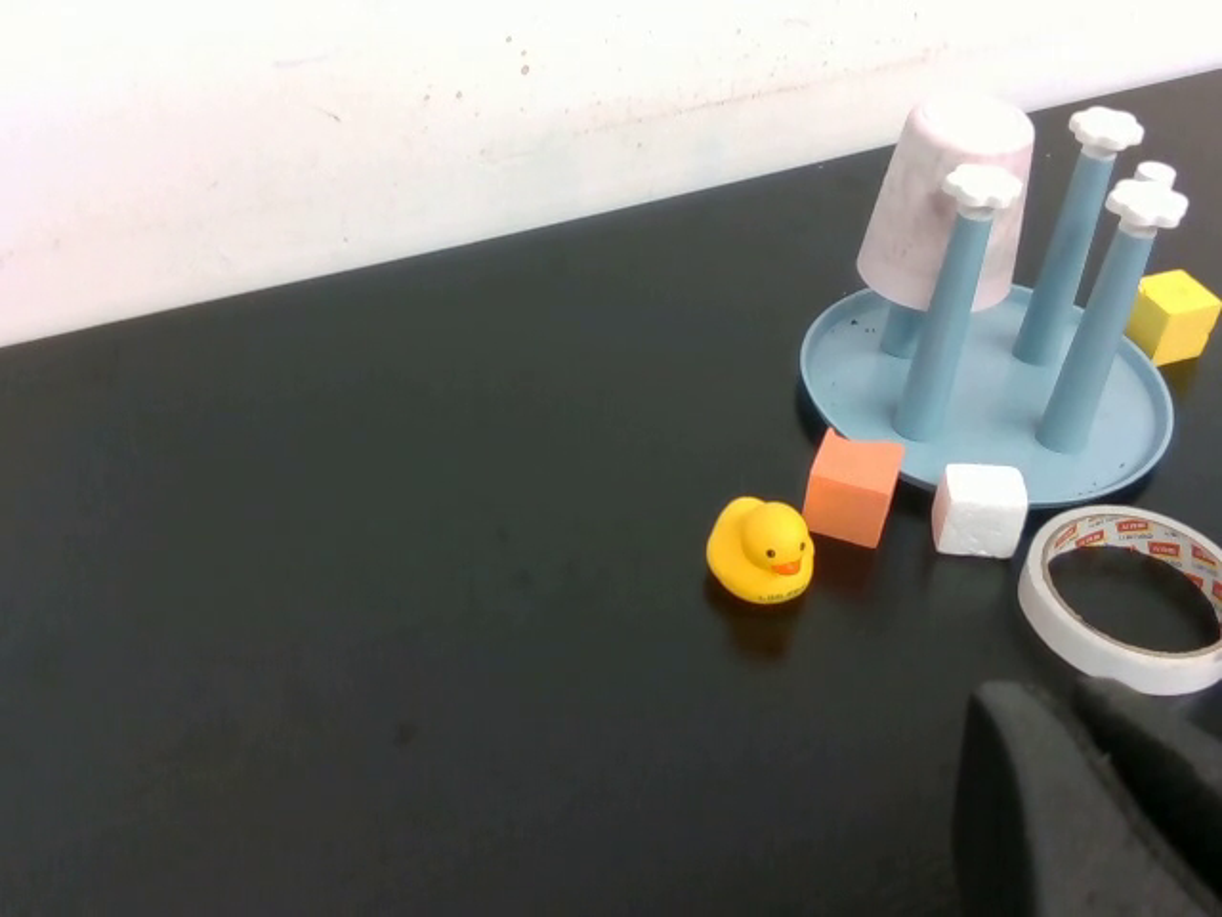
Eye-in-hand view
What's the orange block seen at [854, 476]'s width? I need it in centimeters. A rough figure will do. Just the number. 4
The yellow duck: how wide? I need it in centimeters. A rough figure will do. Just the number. 4
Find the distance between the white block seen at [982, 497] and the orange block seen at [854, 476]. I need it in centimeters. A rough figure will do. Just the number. 6
